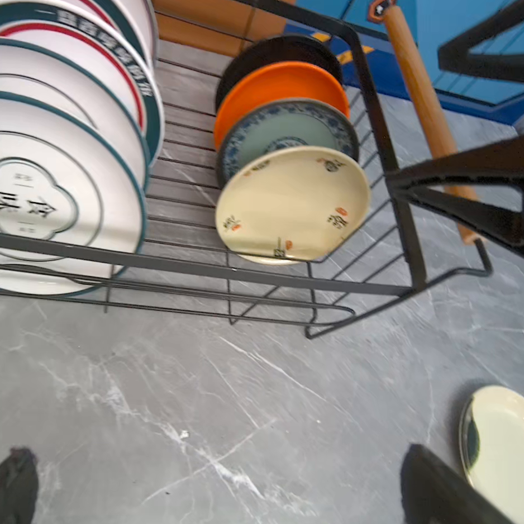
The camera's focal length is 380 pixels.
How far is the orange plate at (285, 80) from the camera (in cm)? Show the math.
Real size: about 12.7 cm
Edges: (217, 113), (338, 82)
Apparent size = sqrt((338 - 217)^2 + (113 - 82)^2) = 125 px
Distance from the camera = focal length * real size / apparent size = 380 * 12.7 / 125 = 38.6 cm
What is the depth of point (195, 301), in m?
0.393
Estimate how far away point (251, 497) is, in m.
0.328
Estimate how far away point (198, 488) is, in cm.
31.9
